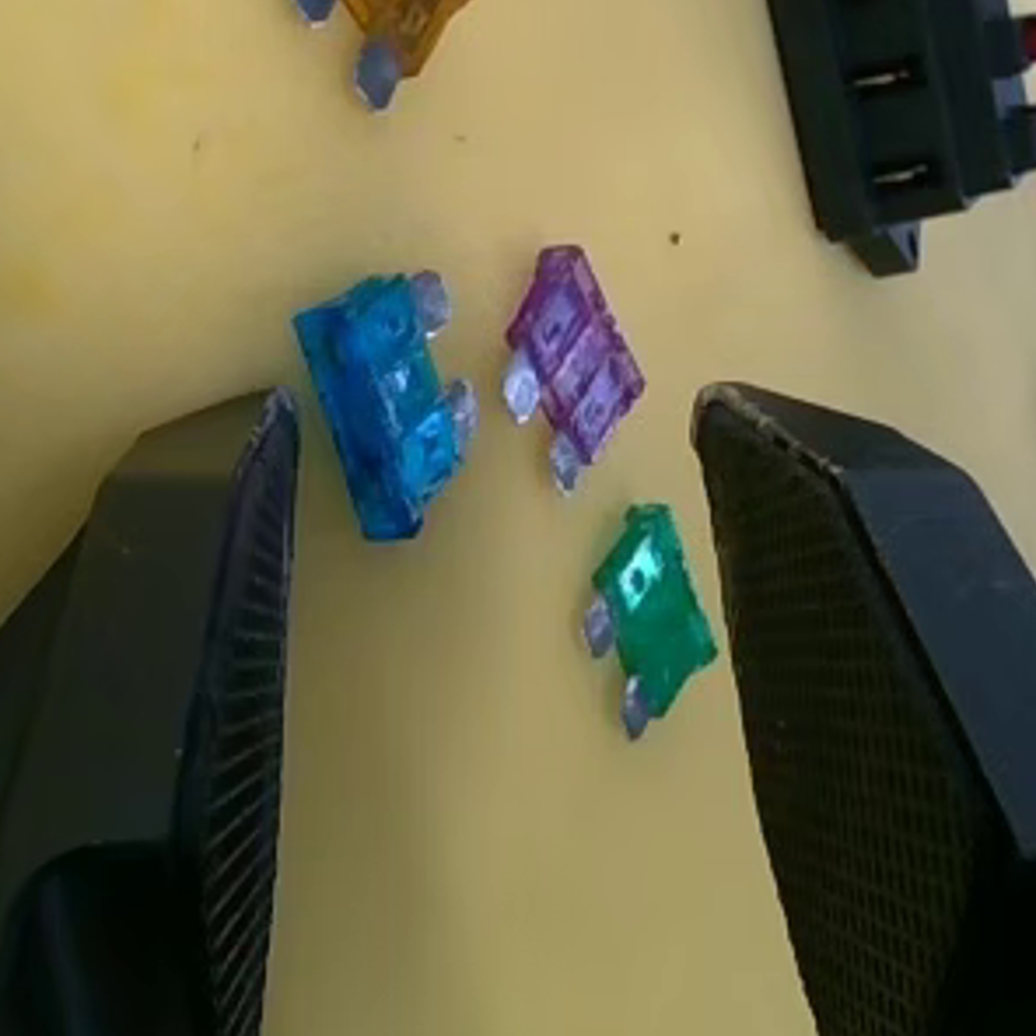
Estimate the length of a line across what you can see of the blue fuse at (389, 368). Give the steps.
Physical span ≈ 1.9 cm
Edges: (361, 280), (433, 503)
Apparent span = √((433 - 361)² + (503 - 280)²) = 234 px
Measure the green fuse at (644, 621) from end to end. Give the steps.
Physical span ≈ 1.9 cm
Edges: (616, 536), (673, 705)
Apparent span = √((673 - 616)² + (705 - 536)²) = 178 px
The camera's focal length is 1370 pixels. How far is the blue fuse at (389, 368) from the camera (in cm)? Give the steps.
Depth = focal length × physical span / apparent span = 1370 × 1.9 / 234 = 11.1 cm
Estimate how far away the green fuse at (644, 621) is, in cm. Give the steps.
Depth = focal length × physical span / apparent span = 1370 × 1.9 / 178 = 14.6 cm
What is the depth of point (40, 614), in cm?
7.3
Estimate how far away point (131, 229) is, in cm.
9.3
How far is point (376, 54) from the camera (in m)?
0.117
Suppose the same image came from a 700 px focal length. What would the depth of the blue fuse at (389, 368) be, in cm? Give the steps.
Depth = focal length × physical span / apparent span = 700 × 1.9 / 234 = 5.7 cm
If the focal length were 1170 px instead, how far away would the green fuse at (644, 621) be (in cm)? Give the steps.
Depth = focal length × physical span / apparent span = 1170 × 1.9 / 178 = 12.5 cm
